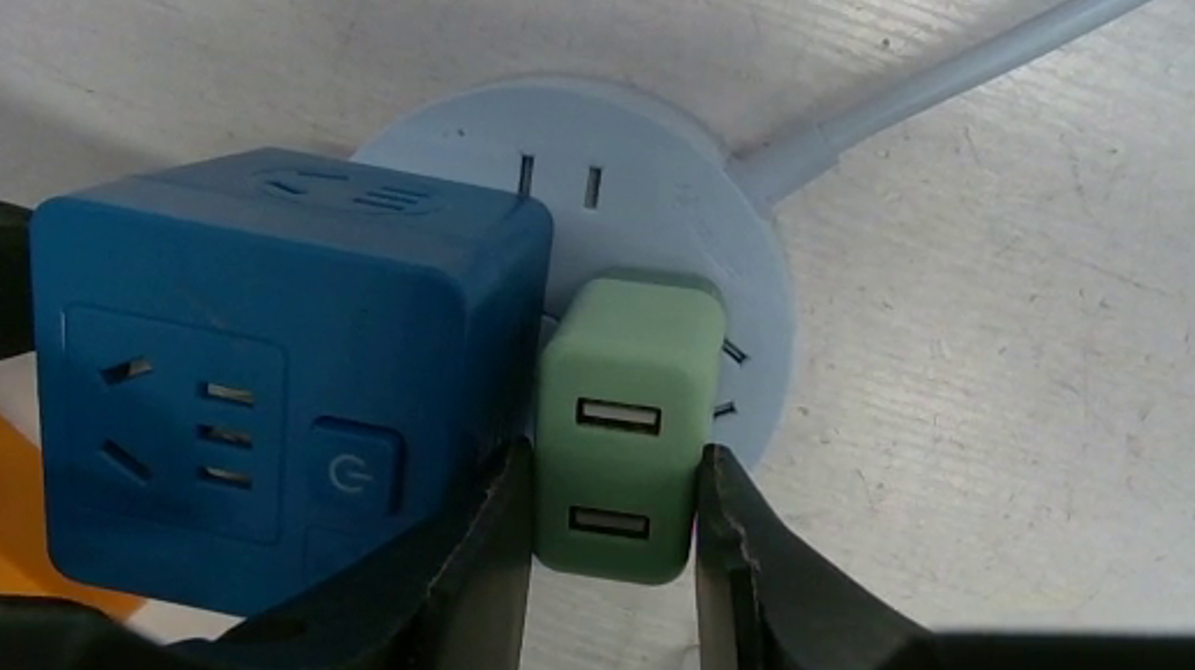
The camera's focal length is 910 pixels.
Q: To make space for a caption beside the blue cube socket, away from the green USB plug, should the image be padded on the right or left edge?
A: left
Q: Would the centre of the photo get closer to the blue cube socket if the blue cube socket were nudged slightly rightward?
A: yes
